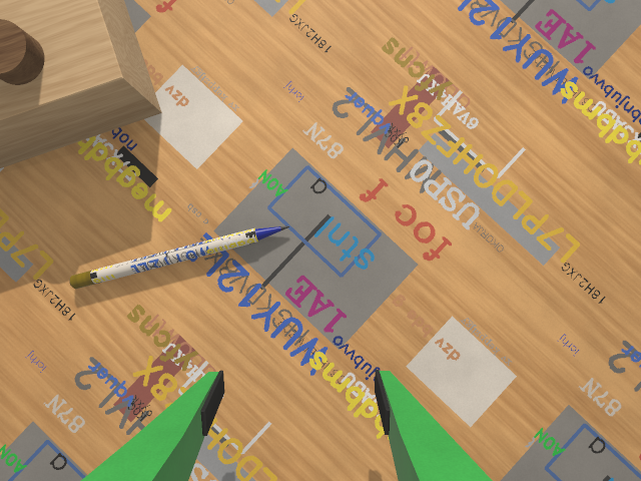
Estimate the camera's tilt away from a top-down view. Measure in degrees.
~2 degrees
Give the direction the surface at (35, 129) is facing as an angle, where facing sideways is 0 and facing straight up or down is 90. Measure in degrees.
~0 degrees
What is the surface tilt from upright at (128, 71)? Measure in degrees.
~0 degrees
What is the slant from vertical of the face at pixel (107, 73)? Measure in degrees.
~90 degrees
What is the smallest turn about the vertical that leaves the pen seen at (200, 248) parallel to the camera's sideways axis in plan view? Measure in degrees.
~15 degrees
